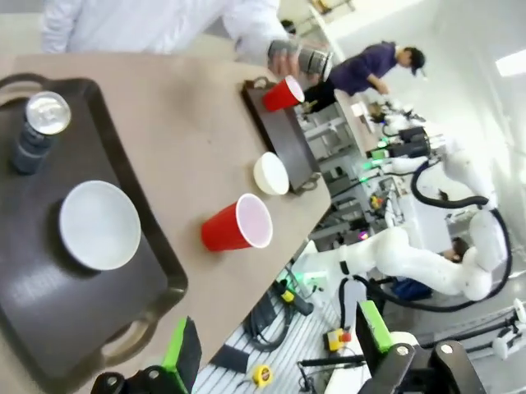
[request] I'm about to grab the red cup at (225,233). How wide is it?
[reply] ~7.9 centimetres
